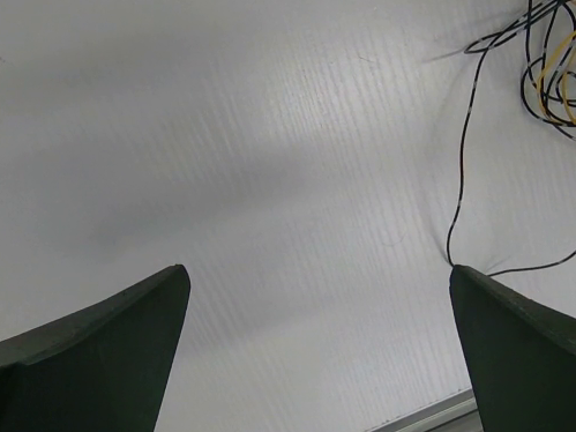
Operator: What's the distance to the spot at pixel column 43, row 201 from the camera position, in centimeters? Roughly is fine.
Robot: 23 centimeters from the camera.
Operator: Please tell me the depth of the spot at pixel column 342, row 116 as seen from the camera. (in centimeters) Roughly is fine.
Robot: The spot at pixel column 342, row 116 sits about 24 centimeters away.
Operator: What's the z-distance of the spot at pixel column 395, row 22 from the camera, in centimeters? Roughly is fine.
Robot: 23 centimeters, roughly.
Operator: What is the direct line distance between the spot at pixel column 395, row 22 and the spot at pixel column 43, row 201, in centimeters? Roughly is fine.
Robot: Around 20 centimeters.
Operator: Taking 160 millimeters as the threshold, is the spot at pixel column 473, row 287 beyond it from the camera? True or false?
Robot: false
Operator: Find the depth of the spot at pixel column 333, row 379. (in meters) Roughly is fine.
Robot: Estimated at 0.27 meters.
